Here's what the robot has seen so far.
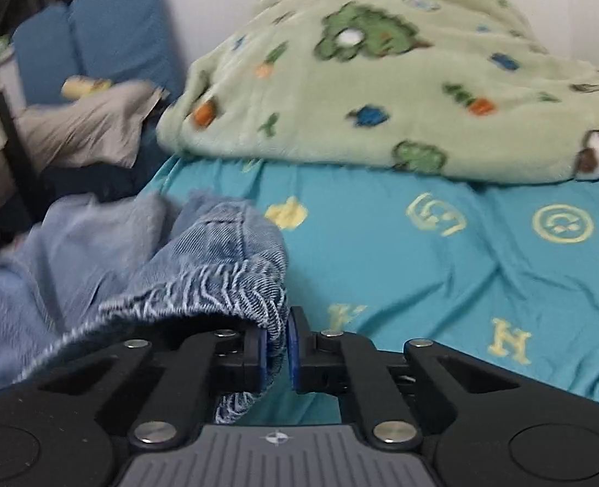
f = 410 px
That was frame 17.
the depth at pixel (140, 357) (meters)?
0.080

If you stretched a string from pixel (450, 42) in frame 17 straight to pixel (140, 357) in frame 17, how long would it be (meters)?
0.692

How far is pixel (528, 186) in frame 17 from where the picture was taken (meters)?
0.461

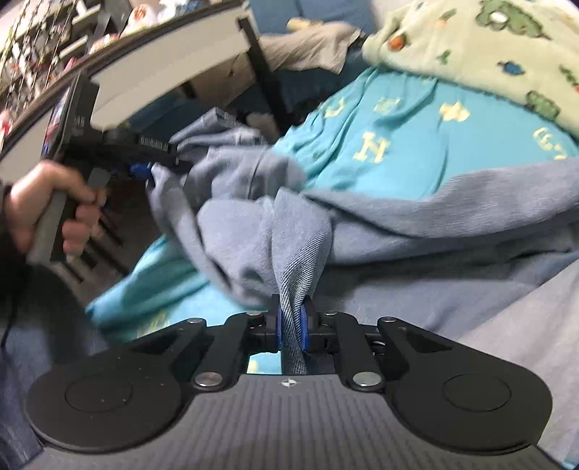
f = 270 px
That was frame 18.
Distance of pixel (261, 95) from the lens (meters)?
1.089

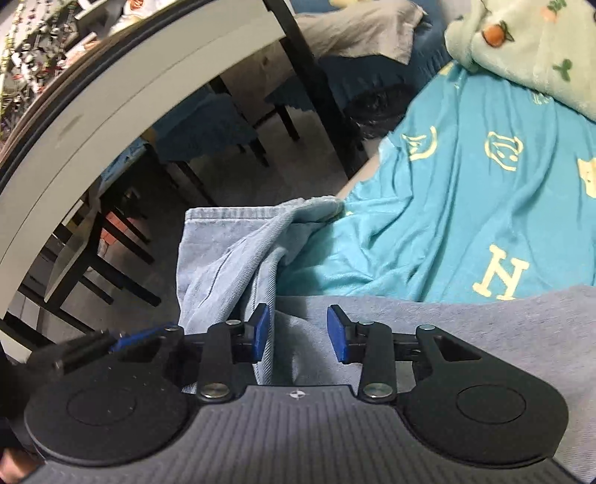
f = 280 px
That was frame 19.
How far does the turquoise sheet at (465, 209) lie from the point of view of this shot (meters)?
0.237

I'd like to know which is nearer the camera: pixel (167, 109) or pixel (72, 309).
pixel (167, 109)

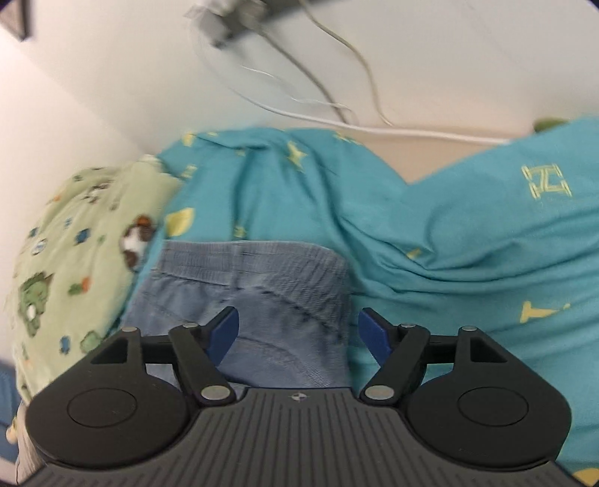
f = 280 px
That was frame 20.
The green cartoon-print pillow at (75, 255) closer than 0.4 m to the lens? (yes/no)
No.

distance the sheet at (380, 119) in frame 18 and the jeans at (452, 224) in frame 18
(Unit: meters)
0.304

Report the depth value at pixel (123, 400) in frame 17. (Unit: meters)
0.068

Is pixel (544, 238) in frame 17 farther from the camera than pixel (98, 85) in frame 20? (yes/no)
No.

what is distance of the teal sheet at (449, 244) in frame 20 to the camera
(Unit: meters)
0.188

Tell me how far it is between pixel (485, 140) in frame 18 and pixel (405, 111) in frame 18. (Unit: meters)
0.147

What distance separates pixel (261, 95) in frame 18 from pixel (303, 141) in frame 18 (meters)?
0.832

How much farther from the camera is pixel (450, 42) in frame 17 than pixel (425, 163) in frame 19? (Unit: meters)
0.299

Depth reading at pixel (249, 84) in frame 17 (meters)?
0.661

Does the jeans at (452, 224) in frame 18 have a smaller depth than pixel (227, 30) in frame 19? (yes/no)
Yes.

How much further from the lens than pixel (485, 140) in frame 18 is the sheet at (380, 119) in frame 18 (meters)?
0.082

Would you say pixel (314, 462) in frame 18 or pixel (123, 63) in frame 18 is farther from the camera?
pixel (123, 63) in frame 18

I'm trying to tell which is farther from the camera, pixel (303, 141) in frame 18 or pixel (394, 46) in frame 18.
pixel (394, 46) in frame 18

